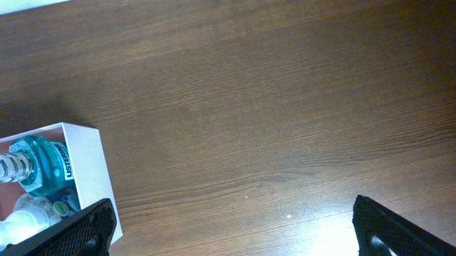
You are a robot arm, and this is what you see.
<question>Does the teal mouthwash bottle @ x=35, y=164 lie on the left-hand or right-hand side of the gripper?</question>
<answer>left</answer>
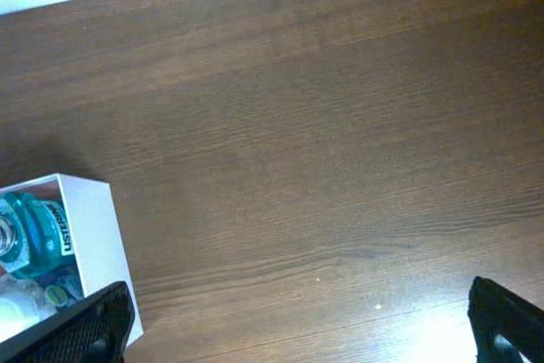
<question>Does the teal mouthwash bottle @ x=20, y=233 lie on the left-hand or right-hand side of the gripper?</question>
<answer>left</answer>
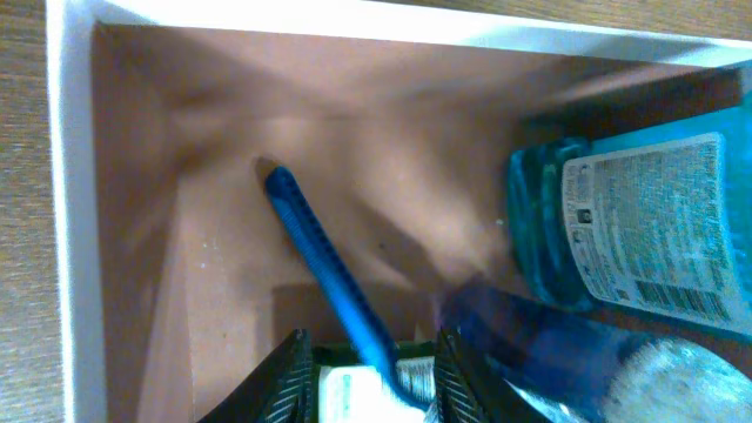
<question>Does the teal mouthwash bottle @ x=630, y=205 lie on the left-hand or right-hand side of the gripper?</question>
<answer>right</answer>
